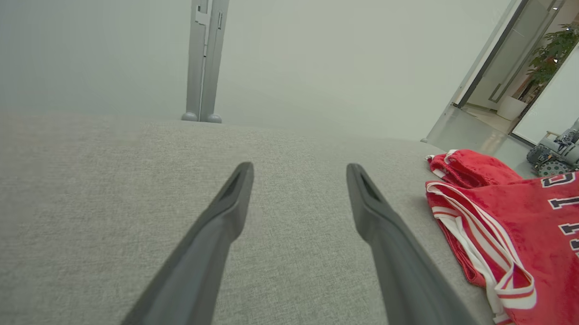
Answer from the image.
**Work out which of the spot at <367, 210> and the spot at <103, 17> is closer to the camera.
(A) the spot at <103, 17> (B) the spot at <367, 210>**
B

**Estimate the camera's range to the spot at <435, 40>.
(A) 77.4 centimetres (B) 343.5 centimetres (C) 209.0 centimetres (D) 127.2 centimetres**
A

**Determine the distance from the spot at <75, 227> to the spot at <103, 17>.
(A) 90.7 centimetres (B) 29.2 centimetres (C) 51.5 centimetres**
C

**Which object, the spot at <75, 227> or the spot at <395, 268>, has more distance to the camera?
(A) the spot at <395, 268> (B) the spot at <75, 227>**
B

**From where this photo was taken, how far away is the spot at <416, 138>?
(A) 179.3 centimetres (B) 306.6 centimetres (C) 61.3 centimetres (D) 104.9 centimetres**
D

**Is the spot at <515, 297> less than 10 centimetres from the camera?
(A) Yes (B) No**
B

